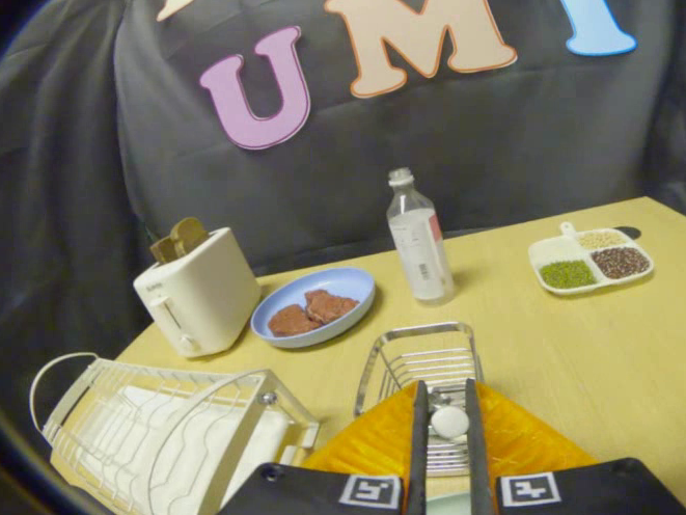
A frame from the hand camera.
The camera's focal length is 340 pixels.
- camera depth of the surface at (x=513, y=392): 25 centimetres
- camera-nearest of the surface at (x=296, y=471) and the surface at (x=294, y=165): the surface at (x=296, y=471)
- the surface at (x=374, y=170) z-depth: 71 centimetres
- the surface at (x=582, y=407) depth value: 20 centimetres
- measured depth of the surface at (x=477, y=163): 63 centimetres
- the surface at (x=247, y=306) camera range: 60 centimetres
